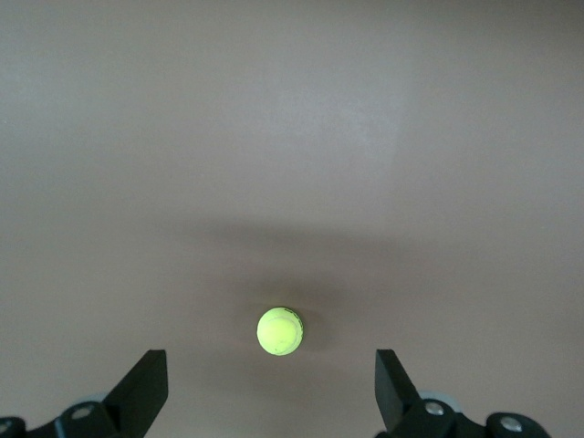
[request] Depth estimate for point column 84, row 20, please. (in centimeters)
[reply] Approx. 50.1 cm.
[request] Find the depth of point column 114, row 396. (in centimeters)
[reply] Approx. 11.5 cm.
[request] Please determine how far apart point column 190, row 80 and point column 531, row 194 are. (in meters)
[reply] Approx. 0.509 m.
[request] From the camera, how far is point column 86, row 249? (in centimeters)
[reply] Approx. 55.0 cm.
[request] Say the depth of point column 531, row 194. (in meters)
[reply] Approx. 0.492 m.
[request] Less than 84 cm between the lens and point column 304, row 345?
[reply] Yes.
